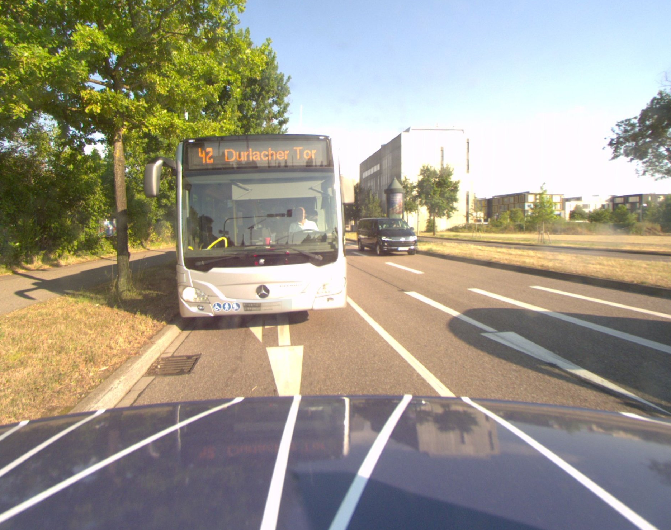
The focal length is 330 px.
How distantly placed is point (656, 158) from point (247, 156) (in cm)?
2788

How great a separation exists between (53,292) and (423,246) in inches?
737

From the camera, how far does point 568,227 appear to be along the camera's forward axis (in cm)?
6423

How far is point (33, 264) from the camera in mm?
9757

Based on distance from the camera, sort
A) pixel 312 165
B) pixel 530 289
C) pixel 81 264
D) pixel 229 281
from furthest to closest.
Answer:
pixel 81 264
pixel 530 289
pixel 312 165
pixel 229 281

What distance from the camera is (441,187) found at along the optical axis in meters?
48.9

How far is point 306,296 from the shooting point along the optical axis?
462 centimetres

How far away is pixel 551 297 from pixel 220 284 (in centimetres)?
710

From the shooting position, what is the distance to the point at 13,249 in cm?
891

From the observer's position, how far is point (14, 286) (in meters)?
7.48

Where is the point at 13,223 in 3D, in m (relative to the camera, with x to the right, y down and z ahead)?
(-10.16, -1.26, 9.05)

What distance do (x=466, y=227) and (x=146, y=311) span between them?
78533 mm

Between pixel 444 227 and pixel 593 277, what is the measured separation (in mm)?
74175

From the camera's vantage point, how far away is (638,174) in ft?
79.1

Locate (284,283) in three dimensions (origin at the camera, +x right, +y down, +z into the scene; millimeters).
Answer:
(-737, 240, 4487)

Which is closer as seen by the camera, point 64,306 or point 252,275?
point 252,275

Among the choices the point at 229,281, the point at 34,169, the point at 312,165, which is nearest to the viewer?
the point at 229,281

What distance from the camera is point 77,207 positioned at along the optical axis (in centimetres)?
1218

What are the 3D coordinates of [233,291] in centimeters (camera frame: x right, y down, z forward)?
(-144, 36, 442)

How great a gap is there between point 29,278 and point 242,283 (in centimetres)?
867

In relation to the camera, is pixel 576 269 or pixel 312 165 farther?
pixel 576 269

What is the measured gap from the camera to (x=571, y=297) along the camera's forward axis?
25.3ft

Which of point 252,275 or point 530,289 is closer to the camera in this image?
point 252,275
